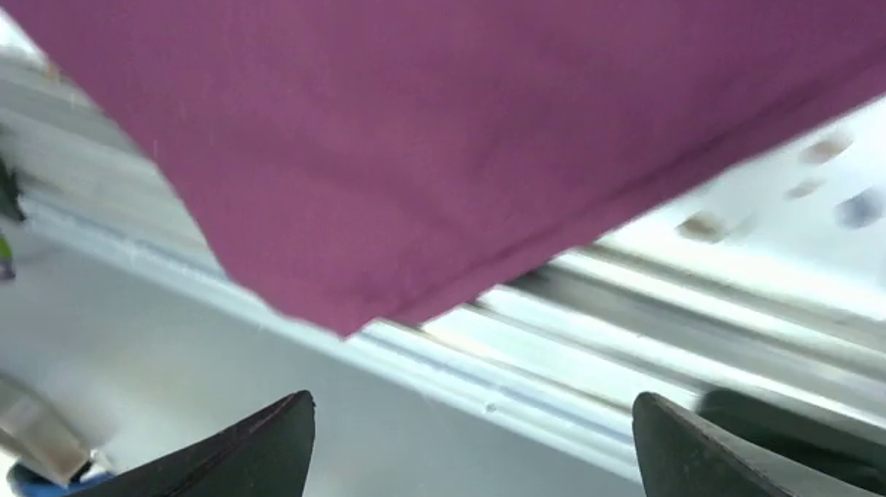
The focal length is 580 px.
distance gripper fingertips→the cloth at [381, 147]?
10.7 centimeters
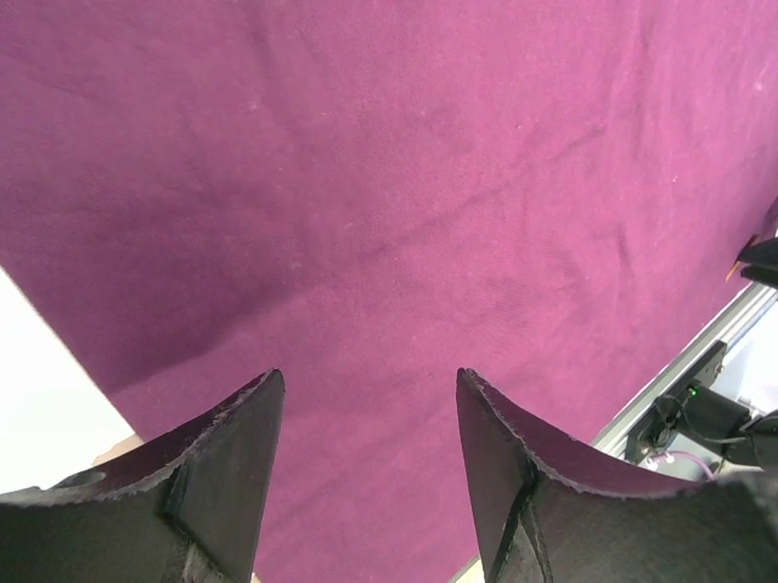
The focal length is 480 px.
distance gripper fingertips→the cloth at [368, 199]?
6.8 centimeters
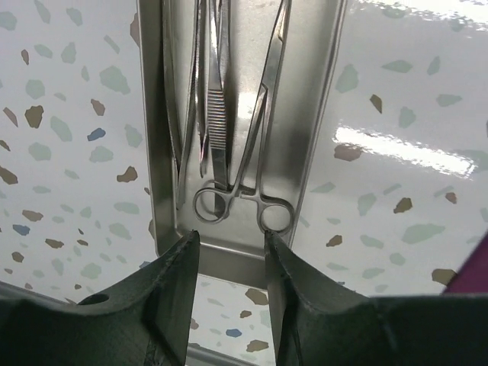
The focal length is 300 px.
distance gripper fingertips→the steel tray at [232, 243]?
7.2 centimeters
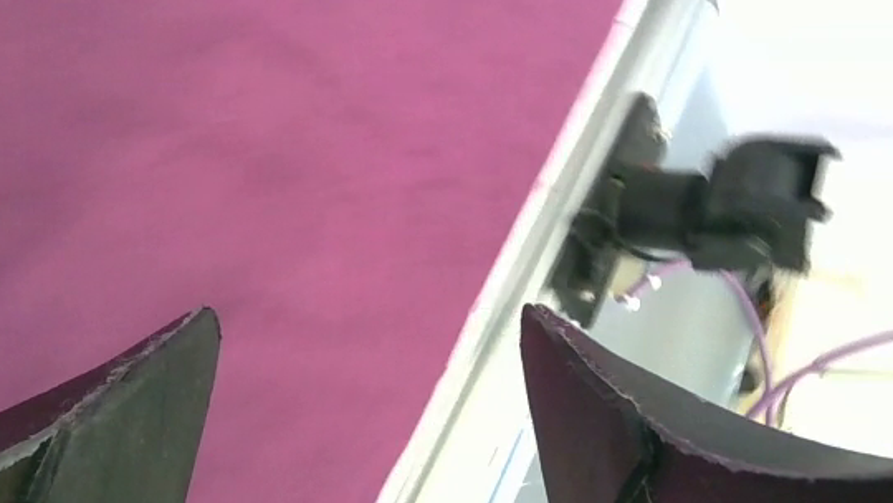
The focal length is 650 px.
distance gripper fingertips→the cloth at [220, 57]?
14.0 centimeters
